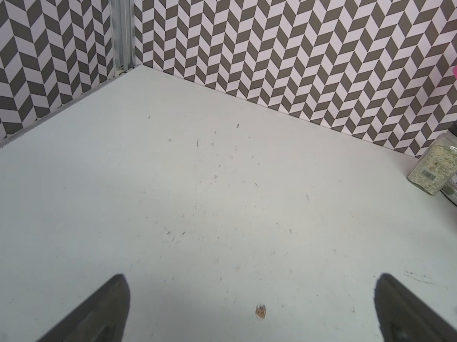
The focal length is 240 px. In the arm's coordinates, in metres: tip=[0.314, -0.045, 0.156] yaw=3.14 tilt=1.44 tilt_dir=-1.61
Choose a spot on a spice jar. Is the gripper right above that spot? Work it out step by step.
Spice jar: at (449, 151)
Going straight down, the gripper lands: below the image
Offset right in the image ≈ 0.347 m
Offset up in the image ≈ 0.269 m
Image right, in the arm's axes = (cos(yaw), sin(yaw)) = (cos(3.14), sin(3.14)) = (-1.000, 0.002)
Image up, in the arm's axes = (-sin(yaw), cos(yaw)) = (-0.002, -1.000)
Move = offset right · image right + offset up · image up = 0.347 · (-1.000, 0.002) + 0.269 · (-0.002, -1.000) = (-0.348, -0.268) m
Goal = tip + move = (0.314, -0.045) + (-0.348, -0.268) = (-0.034, -0.313) m
Distance to move = √((-0.348)² + (-0.268)²) = 0.439 m
Lined up (within 0.02 m)? 0.439 ≥ 0.02, so no
